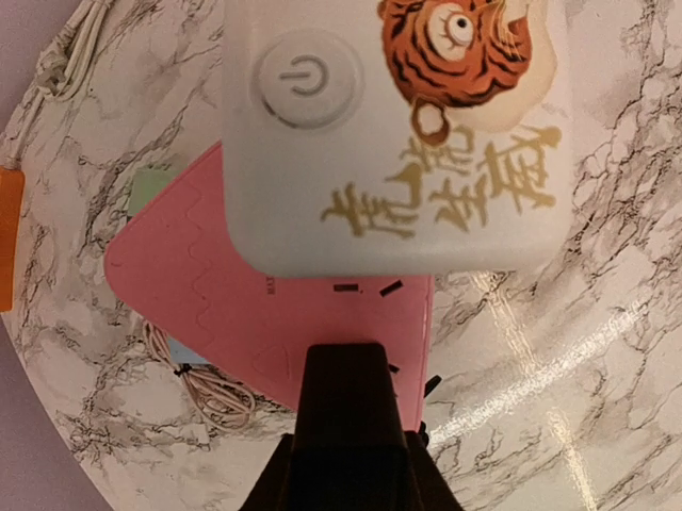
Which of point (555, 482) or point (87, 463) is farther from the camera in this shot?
point (87, 463)

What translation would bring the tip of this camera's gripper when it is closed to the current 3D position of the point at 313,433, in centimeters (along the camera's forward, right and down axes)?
(-1.8, -0.9, -1.5)

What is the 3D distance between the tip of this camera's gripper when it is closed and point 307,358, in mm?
31

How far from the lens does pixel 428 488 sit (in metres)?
0.064

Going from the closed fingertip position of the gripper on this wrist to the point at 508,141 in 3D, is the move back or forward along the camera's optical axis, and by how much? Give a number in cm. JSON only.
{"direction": "back", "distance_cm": 4.6}

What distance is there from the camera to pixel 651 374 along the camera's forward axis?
0.573 feet

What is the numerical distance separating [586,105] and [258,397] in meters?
0.279

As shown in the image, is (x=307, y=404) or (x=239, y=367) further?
(x=239, y=367)

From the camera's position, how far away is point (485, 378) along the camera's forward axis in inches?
7.76

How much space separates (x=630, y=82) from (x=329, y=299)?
226mm

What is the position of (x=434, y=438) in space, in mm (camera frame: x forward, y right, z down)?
(207, 55, 112)

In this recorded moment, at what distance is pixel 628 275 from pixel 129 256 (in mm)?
253

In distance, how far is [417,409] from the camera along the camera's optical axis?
12.5 centimetres

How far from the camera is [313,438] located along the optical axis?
73 mm

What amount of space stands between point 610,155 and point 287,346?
0.670 feet

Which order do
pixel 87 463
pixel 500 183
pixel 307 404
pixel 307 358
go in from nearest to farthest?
pixel 500 183 < pixel 307 404 < pixel 307 358 < pixel 87 463

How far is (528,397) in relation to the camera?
19.3 cm

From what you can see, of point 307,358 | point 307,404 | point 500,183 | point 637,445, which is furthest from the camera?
point 637,445

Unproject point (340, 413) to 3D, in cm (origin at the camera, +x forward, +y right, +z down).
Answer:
(8.2, -0.2, 3.6)

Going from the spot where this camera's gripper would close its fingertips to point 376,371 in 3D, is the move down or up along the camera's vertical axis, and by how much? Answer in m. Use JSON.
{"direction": "up", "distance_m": 0.022}

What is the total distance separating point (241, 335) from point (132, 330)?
0.185 metres

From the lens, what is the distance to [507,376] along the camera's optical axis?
0.194 m

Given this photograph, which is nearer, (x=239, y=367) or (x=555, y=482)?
(x=239, y=367)

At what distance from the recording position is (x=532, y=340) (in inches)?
7.46

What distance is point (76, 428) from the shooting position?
280 mm

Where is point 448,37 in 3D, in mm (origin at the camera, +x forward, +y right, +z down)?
(43, 14, -32)

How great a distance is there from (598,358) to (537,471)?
89mm
